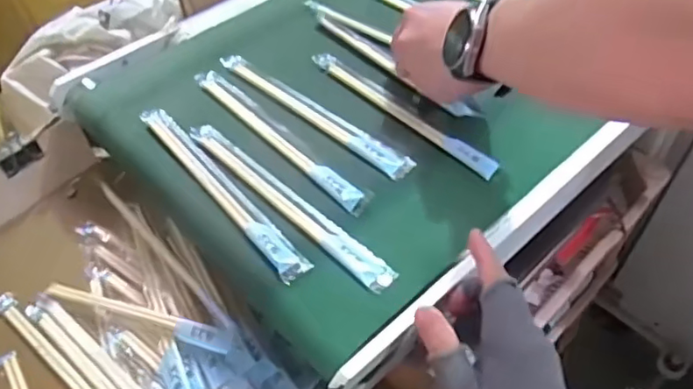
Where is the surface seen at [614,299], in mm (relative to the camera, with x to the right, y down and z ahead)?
(429, 168, 956)

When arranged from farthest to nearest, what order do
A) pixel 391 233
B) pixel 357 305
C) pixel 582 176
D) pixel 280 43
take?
pixel 280 43, pixel 582 176, pixel 391 233, pixel 357 305

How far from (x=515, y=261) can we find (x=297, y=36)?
319mm

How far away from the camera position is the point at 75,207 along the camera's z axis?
0.65 metres

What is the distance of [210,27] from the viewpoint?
2.122 ft

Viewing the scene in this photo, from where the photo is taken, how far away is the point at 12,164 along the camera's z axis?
598 mm

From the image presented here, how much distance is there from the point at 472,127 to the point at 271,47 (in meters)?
0.23

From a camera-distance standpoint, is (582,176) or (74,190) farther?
(74,190)

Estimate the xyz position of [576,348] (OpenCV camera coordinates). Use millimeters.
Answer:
(417, 278, 1081)

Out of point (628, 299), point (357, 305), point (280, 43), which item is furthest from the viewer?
point (628, 299)

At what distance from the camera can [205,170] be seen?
1.651 ft

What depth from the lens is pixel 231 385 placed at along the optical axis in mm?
484

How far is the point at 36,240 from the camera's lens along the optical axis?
62.5 cm

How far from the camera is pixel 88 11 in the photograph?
91.5cm

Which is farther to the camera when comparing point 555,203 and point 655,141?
point 655,141

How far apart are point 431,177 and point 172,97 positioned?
10.15 inches

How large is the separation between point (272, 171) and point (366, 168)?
0.262ft

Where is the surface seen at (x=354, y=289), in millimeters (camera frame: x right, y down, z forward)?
(6, 68, 429)

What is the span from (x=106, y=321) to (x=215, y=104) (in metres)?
0.22

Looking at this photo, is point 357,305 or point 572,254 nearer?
point 357,305

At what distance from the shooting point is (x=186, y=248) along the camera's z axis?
544 mm

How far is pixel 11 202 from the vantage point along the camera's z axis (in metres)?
0.62

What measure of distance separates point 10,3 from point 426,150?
940 millimetres
